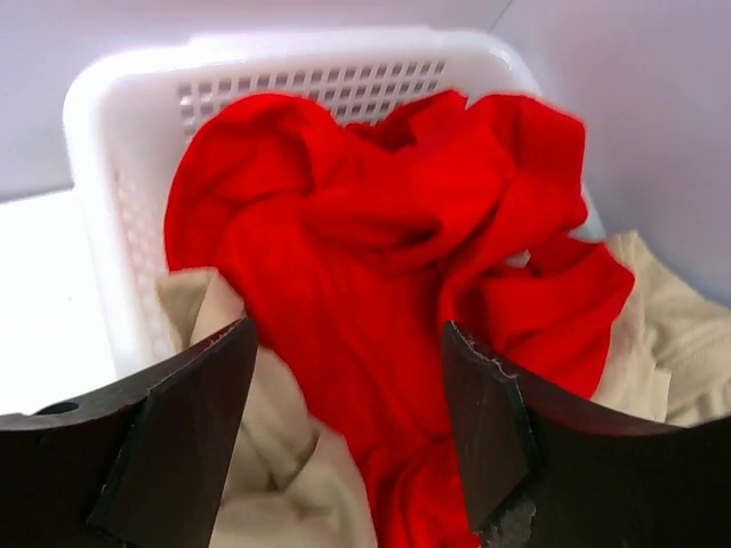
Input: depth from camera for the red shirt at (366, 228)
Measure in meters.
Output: Around 0.22 meters.
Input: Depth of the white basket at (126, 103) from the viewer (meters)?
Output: Estimated at 0.21 meters.
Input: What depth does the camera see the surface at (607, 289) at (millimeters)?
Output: Depth: 207 millimeters.
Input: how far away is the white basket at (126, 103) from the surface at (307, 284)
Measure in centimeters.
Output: About 12 centimeters.
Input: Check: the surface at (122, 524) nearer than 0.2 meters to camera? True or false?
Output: true
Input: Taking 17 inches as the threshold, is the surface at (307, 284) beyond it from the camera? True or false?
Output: false
